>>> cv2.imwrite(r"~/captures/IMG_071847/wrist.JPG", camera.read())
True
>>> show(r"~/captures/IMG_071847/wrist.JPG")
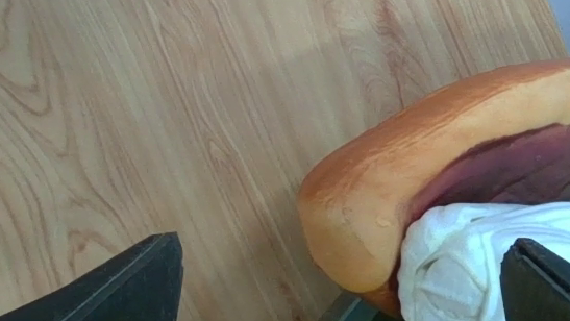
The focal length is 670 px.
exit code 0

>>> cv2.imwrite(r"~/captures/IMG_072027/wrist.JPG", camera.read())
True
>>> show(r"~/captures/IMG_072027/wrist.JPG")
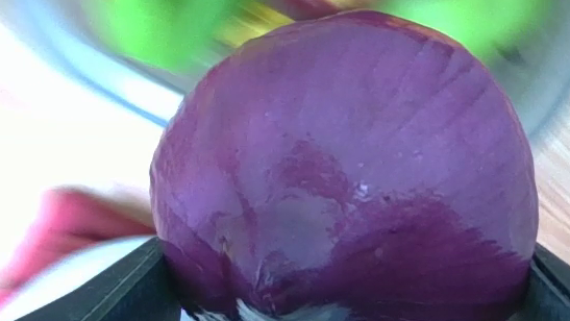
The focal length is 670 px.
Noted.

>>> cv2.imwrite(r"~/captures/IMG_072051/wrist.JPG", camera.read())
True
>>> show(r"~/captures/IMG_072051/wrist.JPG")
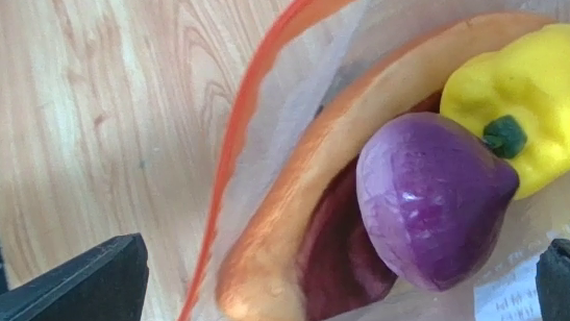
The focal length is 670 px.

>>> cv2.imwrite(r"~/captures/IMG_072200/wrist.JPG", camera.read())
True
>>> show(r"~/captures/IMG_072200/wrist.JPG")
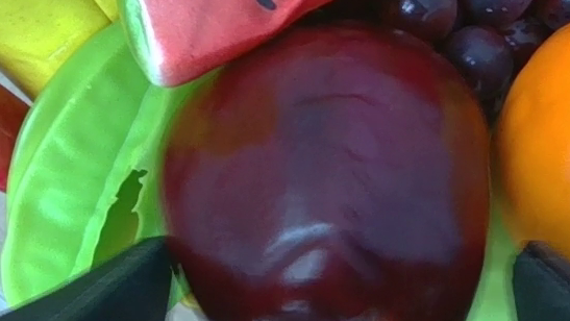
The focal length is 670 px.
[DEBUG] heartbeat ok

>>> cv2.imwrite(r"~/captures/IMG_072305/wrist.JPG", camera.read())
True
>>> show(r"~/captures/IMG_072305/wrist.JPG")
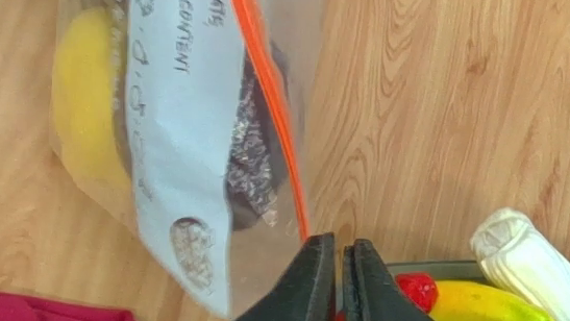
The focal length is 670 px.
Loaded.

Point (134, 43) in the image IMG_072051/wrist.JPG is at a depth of 46.7 cm.
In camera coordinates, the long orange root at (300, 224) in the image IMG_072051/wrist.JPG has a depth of 29.9 cm.
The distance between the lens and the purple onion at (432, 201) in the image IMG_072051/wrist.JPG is 25.8 cm.
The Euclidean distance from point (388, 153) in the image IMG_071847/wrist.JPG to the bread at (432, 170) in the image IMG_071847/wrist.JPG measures 1.8 cm.
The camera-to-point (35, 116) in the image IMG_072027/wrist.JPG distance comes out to 37.0 cm.
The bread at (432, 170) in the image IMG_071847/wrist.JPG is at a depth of 22.0 cm.
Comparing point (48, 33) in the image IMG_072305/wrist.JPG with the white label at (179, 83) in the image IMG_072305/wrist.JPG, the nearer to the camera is the white label at (179, 83) in the image IMG_072305/wrist.JPG.
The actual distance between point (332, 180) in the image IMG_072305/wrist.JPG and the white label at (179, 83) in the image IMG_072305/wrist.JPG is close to 28.2 cm.
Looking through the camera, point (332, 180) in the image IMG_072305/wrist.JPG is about 48.9 cm away.
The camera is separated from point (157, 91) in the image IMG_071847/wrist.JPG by 30.2 cm.
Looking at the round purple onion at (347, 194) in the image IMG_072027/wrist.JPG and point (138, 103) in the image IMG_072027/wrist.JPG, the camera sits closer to the round purple onion at (347, 194) in the image IMG_072027/wrist.JPG.
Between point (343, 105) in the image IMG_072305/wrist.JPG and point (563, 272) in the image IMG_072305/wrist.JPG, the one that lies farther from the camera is point (343, 105) in the image IMG_072305/wrist.JPG.
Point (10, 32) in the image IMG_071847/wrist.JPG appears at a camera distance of 27.7 cm.
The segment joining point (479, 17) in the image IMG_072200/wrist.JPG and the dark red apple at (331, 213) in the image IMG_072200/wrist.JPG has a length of 9.3 cm.
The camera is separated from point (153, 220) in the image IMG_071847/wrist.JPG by 29.5 cm.
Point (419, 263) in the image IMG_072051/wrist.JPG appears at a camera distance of 26.2 cm.
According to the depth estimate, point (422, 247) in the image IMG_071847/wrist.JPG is 20.1 cm from the camera.
